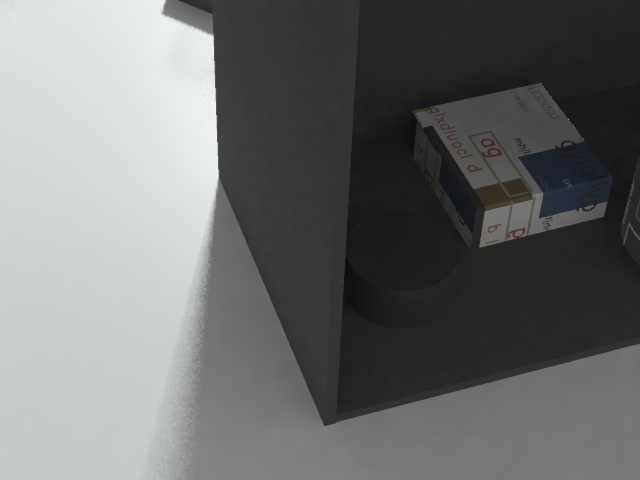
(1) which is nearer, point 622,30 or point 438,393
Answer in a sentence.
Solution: The nearer one is point 438,393.
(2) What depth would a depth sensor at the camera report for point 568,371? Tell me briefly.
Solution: Approximately 59.8cm.
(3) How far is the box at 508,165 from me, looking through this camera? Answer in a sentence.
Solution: It's 64.6cm away.
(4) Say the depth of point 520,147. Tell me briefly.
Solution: Close to 65.5cm.
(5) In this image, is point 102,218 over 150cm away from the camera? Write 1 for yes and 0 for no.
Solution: 0
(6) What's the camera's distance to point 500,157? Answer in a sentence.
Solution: Point 500,157 sits about 65.0cm away.
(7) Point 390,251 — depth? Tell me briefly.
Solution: 60.5cm.
